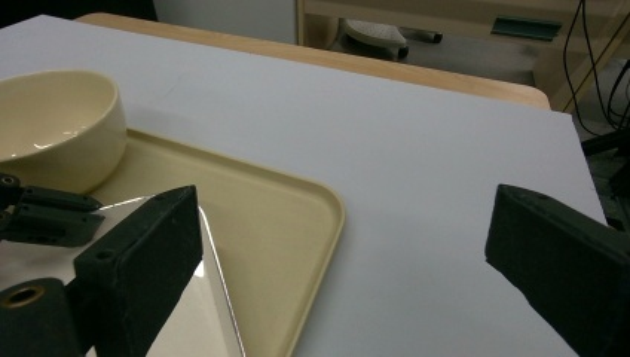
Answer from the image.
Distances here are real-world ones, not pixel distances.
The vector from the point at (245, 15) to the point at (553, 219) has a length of 64.1 inches.
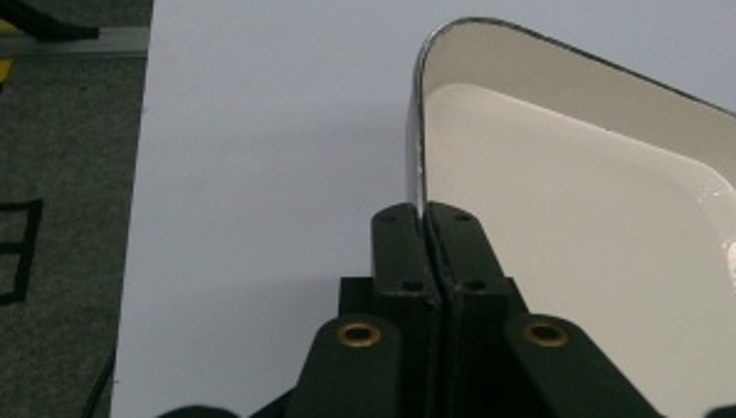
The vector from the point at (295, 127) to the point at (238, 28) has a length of 3.0 inches.
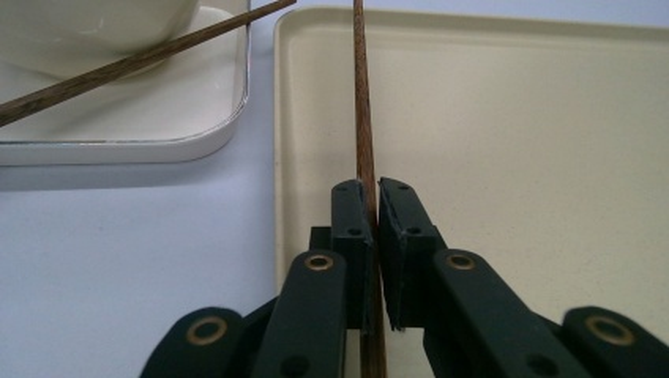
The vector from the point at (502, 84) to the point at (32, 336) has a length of 9.5 inches.
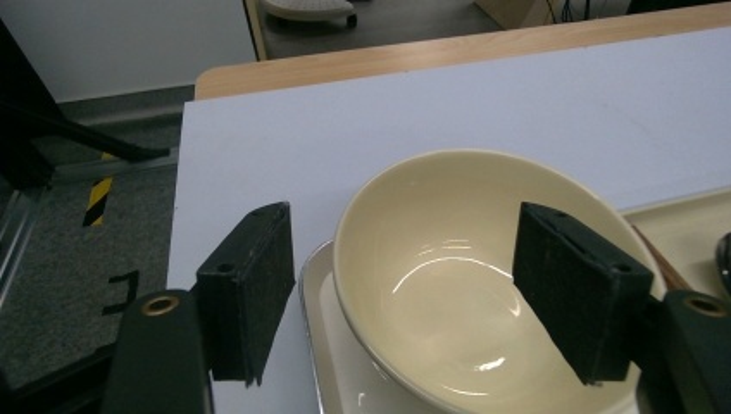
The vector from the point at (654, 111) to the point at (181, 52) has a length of 51.2 inches.
